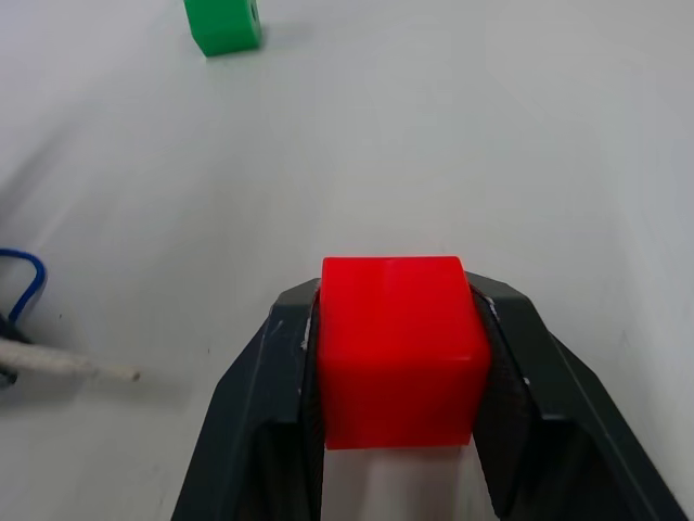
The red block at (403, 350) sits 6.9 centimetres from the camera.
Width-wise, the red block at (403, 350) comes in at 2.8 centimetres.
In this image, the depth of the green block at (225, 26) is roughly 19.6 centimetres.
The straight-line distance between the green block at (225, 26) and the red block at (403, 350) is 18.9 centimetres.
